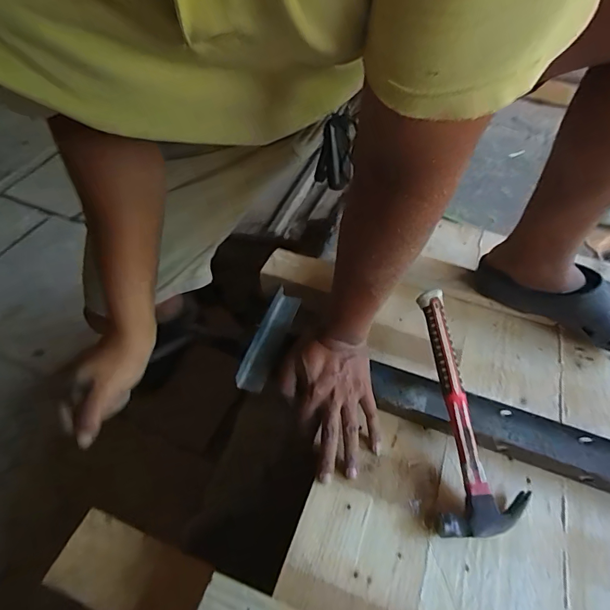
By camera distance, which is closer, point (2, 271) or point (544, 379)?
point (544, 379)

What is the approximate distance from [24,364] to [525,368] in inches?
47.46

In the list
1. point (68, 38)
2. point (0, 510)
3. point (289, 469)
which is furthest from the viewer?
point (0, 510)

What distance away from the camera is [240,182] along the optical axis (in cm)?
48.6

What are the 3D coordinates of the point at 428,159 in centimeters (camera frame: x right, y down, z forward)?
(7.5, -8.9, 25.5)

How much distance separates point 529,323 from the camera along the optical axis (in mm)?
617

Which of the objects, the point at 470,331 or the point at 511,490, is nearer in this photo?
the point at 511,490

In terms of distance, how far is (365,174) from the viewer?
0.978 ft

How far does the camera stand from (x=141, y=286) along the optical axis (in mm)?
433

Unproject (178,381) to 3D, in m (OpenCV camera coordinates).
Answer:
(-0.302, 0.183, 0.997)

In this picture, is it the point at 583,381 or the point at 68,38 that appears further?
the point at 583,381

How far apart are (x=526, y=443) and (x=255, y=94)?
1.582 ft

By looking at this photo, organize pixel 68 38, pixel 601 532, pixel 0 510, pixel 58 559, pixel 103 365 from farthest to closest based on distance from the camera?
pixel 0 510, pixel 58 559, pixel 601 532, pixel 103 365, pixel 68 38

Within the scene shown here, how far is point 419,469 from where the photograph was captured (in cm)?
47.6

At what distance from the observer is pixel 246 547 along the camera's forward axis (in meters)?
0.597

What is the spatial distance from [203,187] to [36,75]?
22.8cm

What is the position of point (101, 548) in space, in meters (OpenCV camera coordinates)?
(-0.248, 0.297, 0.508)

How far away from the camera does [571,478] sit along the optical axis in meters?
0.473

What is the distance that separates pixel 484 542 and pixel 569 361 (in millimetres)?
294

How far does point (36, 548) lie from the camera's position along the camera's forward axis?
0.850 meters

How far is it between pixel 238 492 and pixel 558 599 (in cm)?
42.4

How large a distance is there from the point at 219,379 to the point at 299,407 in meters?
0.595

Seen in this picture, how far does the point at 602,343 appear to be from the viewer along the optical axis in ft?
1.860
